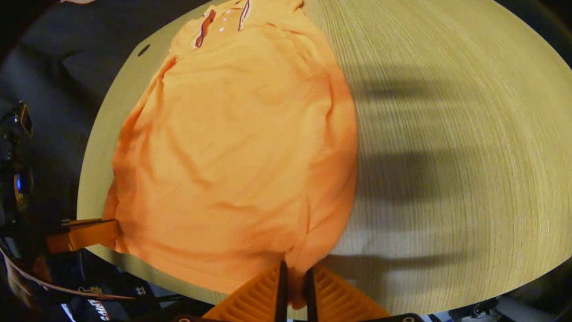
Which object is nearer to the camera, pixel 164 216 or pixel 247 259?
pixel 247 259

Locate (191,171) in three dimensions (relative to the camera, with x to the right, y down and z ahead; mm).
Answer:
(-92, 11, 198)

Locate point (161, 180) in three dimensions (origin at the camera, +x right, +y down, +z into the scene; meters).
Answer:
(-0.137, 0.022, 0.211)

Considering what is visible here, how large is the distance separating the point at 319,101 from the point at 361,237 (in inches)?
4.68

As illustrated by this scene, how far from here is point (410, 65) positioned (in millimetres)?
166

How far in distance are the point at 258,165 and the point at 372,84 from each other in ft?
0.422

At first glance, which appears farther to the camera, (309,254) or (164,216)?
(164,216)

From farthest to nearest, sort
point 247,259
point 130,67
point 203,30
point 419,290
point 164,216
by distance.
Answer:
point 130,67, point 203,30, point 164,216, point 247,259, point 419,290

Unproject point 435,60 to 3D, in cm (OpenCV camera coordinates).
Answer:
(14.7, -11.8, 15.8)

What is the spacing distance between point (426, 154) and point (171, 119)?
265 millimetres

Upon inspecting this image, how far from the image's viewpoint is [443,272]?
10.4 centimetres

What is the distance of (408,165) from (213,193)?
0.526 ft

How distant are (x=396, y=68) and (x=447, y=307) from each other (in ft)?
0.772

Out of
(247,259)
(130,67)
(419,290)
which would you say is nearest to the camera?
(419,290)

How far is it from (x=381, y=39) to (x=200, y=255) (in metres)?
0.308

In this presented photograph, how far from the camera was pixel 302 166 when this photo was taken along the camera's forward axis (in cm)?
15.5

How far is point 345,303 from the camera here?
7.8cm

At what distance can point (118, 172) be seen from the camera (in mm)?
253

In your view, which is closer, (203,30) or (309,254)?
(309,254)

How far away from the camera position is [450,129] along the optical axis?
13.5cm

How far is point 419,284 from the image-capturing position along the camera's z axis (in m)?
0.108

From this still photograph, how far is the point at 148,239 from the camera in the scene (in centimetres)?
19.9

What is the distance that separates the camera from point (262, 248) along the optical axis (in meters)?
0.150
